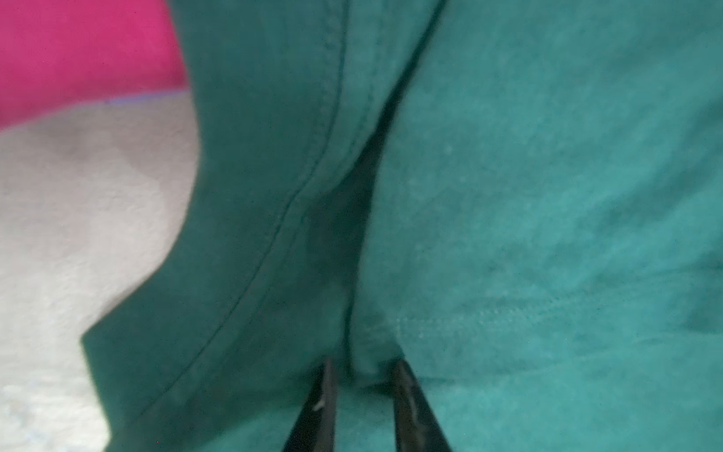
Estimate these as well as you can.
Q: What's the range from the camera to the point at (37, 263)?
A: 8 centimeters.
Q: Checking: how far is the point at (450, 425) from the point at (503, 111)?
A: 10 centimeters.
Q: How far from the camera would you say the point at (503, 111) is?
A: 6 centimeters.
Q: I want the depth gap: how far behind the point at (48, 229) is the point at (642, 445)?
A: 4 centimeters.
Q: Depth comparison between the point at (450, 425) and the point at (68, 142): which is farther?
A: The point at (450, 425).
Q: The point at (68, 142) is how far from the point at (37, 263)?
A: 3 centimeters.
